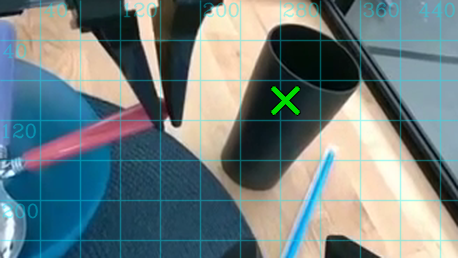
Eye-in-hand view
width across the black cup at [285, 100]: 7 centimeters
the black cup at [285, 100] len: 14 centimeters
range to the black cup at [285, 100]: 32 centimeters
